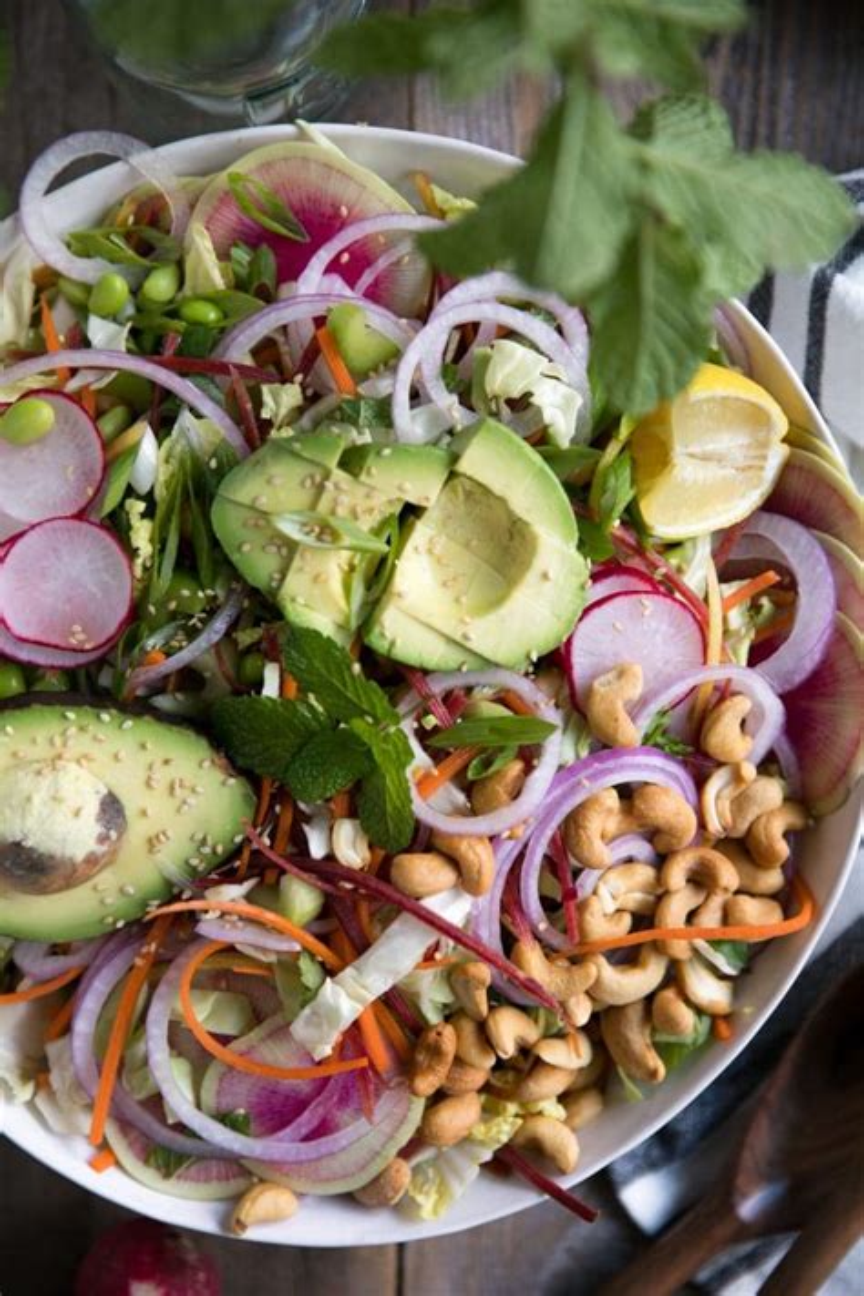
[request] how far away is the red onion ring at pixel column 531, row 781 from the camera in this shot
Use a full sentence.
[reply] The camera is separated from the red onion ring at pixel column 531, row 781 by 67.4 cm.
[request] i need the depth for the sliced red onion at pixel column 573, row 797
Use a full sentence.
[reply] By my estimate, the sliced red onion at pixel column 573, row 797 is 68.1 cm from the camera.
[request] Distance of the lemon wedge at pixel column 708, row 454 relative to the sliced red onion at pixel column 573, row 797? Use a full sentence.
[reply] Measured in 3D, the distance from the sliced red onion at pixel column 573, row 797 to the lemon wedge at pixel column 708, row 454 is 10.8 cm.
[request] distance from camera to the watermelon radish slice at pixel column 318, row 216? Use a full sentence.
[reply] Seen from the camera, the watermelon radish slice at pixel column 318, row 216 lies at a depth of 69.2 cm.
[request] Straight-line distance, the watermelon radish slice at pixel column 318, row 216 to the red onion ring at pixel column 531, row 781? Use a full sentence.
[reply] The actual distance between the watermelon radish slice at pixel column 318, row 216 and the red onion ring at pixel column 531, row 781 is close to 17.9 cm.
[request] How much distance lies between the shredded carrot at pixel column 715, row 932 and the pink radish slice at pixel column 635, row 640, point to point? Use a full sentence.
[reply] The Euclidean distance from the shredded carrot at pixel column 715, row 932 to the pink radish slice at pixel column 635, row 640 measures 9.1 cm.
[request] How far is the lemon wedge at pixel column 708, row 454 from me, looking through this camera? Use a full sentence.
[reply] Relative to the camera, the lemon wedge at pixel column 708, row 454 sits at a depth of 68.1 cm.
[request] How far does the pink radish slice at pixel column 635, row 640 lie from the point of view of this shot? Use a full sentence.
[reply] The camera sees the pink radish slice at pixel column 635, row 640 at a depth of 68.4 cm.
